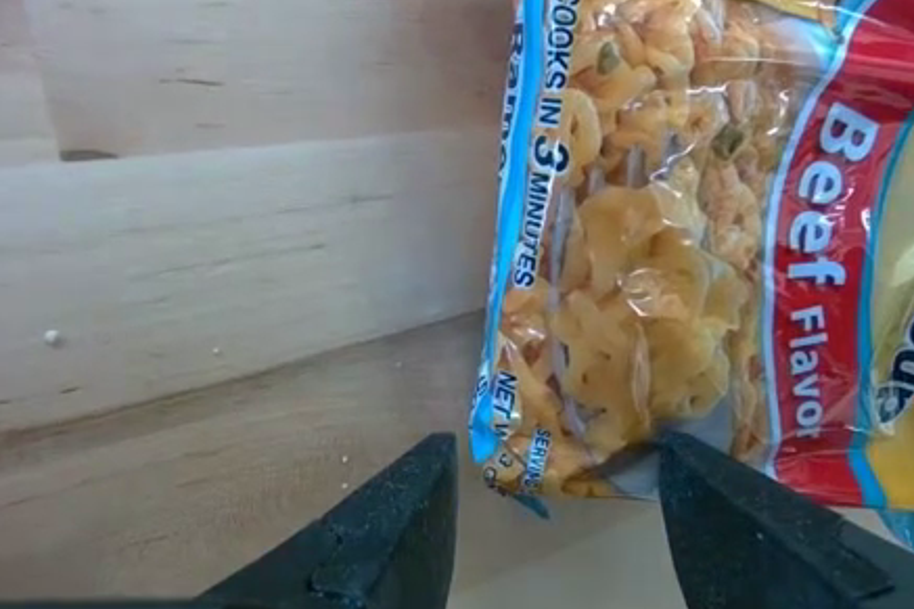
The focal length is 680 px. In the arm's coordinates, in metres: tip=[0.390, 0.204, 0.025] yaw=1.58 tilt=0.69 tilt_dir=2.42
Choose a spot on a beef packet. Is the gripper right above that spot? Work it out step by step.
Beef packet: at (745, 231)
Where the gripper would land: (562, 461)
Gap right in the picture ≈ 0.017 m
Gap up in the picture ≈ 0.035 m
Picture right, in the arm's axes = (cos(yaw), sin(yaw)) = (cos(1.58), sin(1.58)) = (-0.009, 1.000)
Picture up, in the arm's axes = (-sin(yaw), cos(yaw)) = (-1.000, -0.009)
Move = gap right * picture right + gap up * picture up = 0.017 * (-0.009, 1.000) + 0.035 * (-1.000, -0.009) = (-0.035, 0.017) m
New position = tip + move = (0.390, 0.204) + (-0.035, 0.017) = (0.355, 0.221) m
Length of the move = sqrt((-0.035)^2 + 0.017^2) = 0.039 m
Lined up (within 0.02 m)? 0.039 >= 0.02, so no
